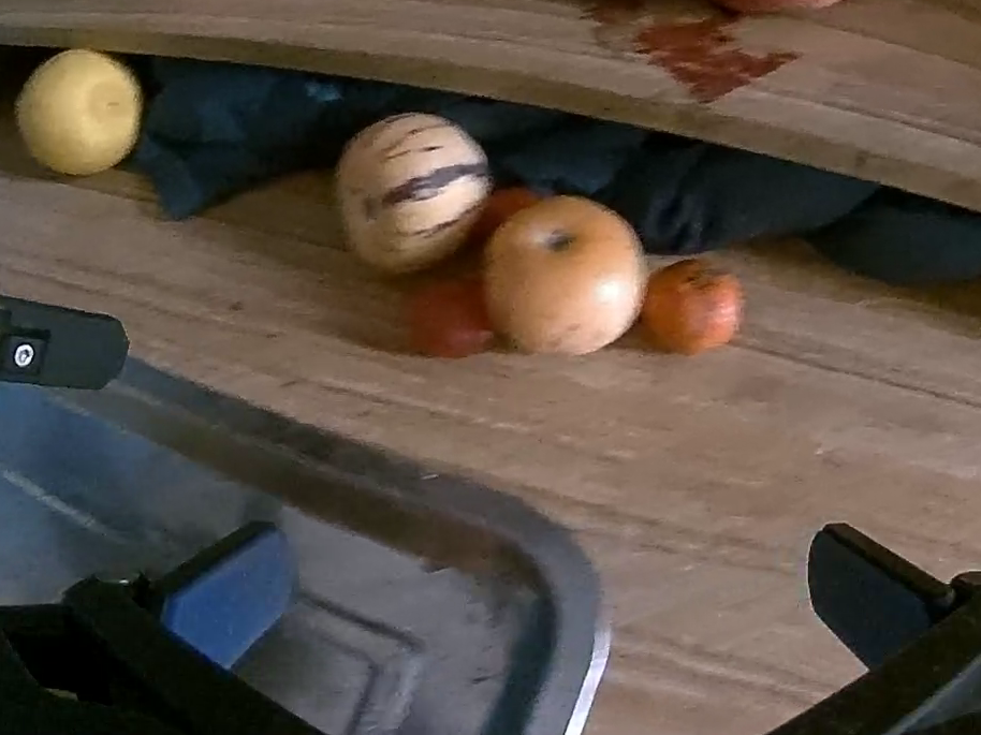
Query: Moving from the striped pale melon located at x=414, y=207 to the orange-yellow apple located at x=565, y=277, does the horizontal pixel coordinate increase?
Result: Yes
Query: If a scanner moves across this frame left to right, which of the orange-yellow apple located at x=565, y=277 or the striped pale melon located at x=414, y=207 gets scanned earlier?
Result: The striped pale melon
